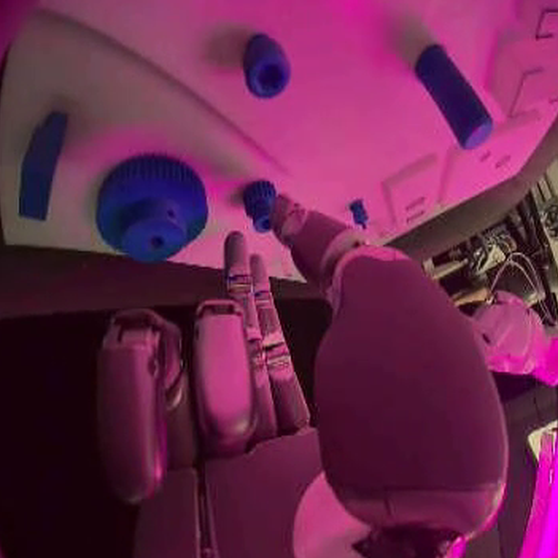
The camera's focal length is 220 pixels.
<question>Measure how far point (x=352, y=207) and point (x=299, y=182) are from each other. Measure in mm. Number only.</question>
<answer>67</answer>
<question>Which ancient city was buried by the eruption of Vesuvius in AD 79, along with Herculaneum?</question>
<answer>Pompeii</answer>
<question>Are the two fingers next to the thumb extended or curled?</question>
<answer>extended</answer>
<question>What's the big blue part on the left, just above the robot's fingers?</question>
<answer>a large blue gear</answer>
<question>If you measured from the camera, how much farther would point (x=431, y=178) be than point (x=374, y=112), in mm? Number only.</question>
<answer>67</answer>
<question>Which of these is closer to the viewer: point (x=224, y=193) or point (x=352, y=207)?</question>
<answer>point (x=224, y=193)</answer>
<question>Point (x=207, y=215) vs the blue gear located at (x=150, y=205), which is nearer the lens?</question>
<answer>blue gear located at (x=150, y=205)</answer>
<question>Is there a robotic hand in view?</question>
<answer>Yes, a robotic hand fills much of the lower part of the frame.</answer>
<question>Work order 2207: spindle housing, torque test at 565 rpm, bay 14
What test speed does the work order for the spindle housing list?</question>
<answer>The work order lists a test speed of 565 rpm.</answer>
